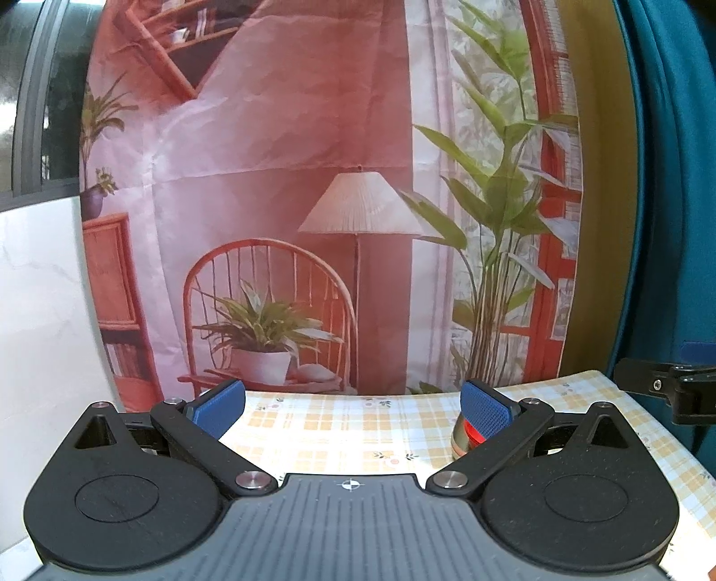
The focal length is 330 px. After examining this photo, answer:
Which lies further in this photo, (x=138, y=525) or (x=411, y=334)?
(x=411, y=334)

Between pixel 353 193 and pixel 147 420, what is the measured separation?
0.560 meters

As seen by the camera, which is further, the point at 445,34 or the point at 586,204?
the point at 586,204

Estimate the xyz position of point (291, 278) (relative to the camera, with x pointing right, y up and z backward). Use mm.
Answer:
(-119, 43, -646)

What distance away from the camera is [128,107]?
1.661 ft

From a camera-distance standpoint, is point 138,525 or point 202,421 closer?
point 138,525

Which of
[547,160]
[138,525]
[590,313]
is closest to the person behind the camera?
[138,525]

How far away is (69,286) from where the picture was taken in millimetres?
686

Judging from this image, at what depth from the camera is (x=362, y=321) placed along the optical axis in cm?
67.3

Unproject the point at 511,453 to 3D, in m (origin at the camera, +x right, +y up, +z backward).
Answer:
(0.038, -0.036, -0.066)

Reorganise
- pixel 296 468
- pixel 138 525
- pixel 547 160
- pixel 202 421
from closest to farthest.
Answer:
pixel 138 525 < pixel 202 421 < pixel 296 468 < pixel 547 160

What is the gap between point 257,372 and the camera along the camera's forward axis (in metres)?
0.718

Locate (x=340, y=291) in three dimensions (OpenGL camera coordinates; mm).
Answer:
(-24, 17, -652)

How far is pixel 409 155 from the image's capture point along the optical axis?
55.9 centimetres

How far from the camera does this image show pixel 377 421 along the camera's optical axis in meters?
0.564

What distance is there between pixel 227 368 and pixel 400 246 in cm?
47.1

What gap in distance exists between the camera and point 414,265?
631mm

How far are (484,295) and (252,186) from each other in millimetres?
509

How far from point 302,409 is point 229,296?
274 millimetres

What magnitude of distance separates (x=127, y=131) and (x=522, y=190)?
83.7 cm

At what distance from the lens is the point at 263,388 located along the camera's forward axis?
2.390 ft

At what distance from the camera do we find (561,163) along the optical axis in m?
0.537

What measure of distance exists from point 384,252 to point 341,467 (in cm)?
38.9
